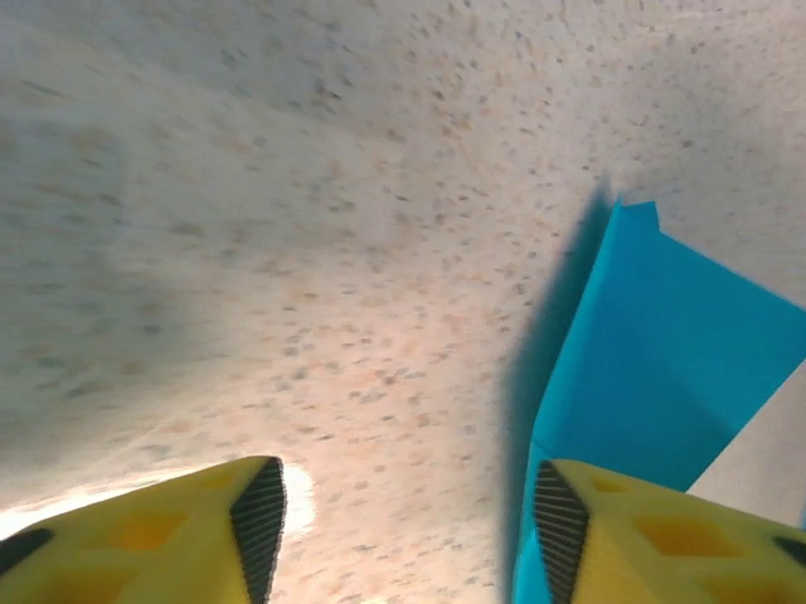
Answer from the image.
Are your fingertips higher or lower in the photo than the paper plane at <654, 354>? Lower
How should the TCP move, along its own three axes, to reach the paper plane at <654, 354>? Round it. Right 9 cm, down 2 cm, forward 8 cm
